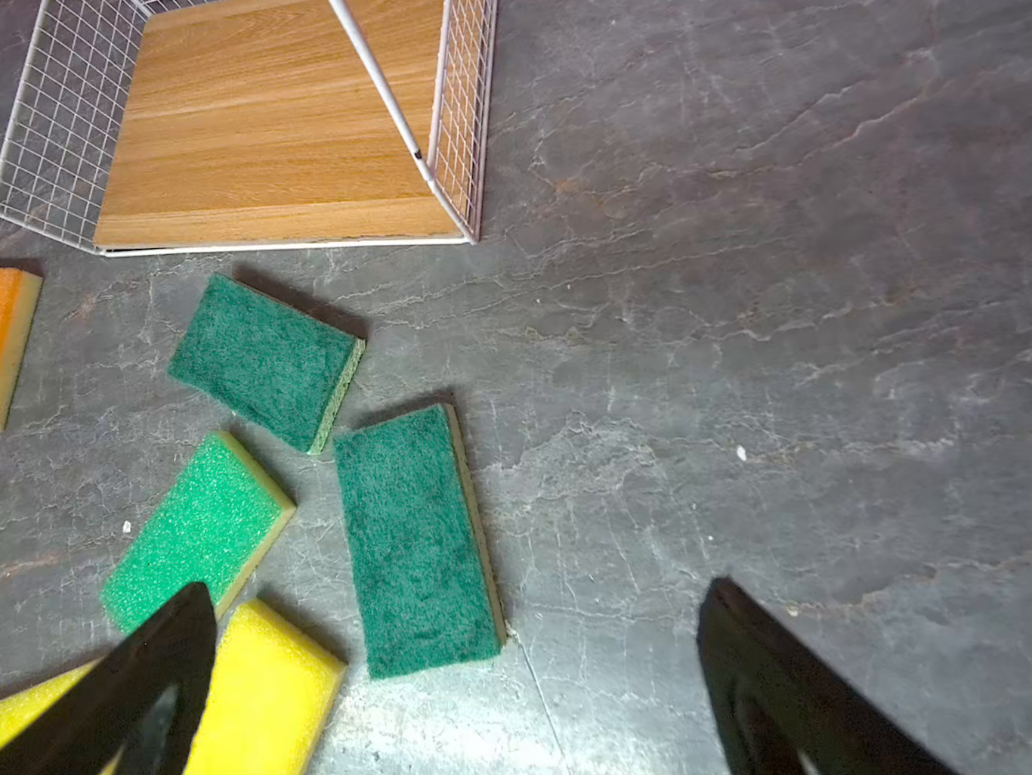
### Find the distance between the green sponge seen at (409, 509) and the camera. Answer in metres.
Maybe 0.265 m.

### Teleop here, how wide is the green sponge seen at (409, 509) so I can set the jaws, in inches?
It's about 2.8 in across.

